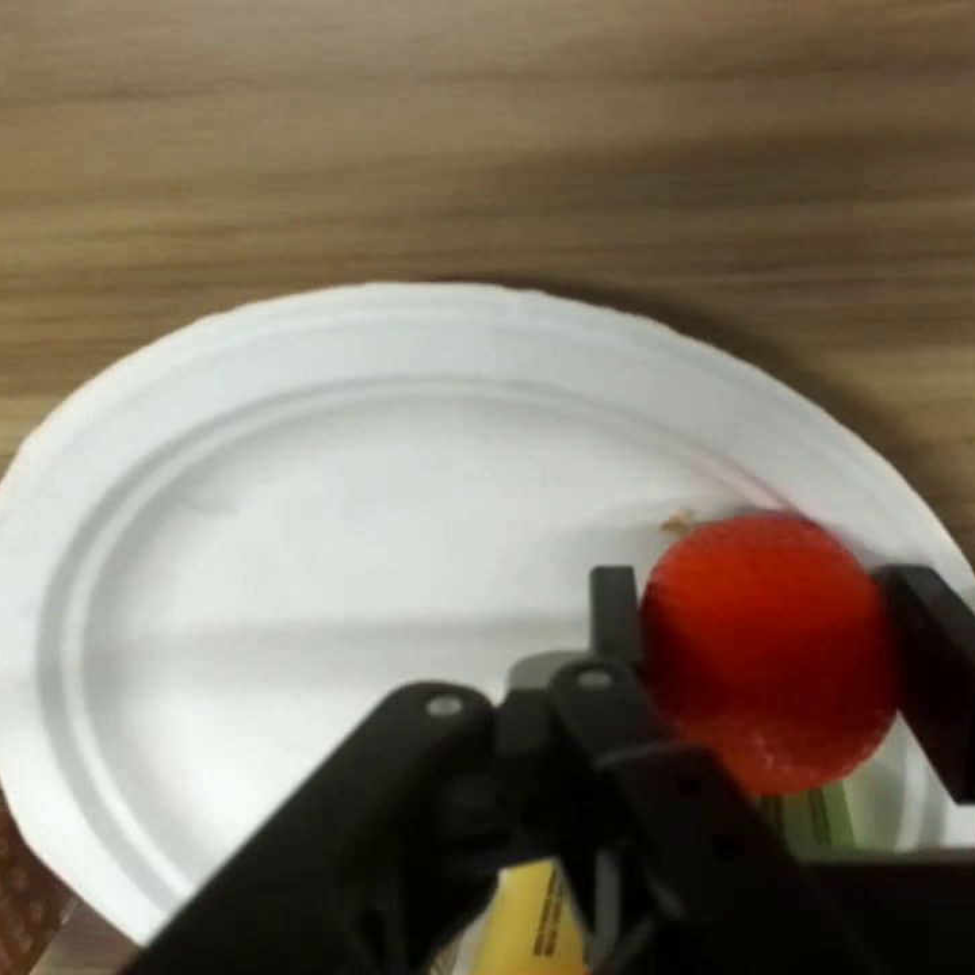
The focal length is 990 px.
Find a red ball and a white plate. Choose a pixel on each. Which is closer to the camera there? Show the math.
Red ball: at (772, 675), depth ≈ 15.5 cm
White plate: at (308, 512), depth ≈ 19.9 cm
Compare the depths: 15.5 < 19.9
Closer: red ball
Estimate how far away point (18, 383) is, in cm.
19.9
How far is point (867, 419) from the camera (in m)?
0.176
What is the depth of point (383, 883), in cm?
9.7
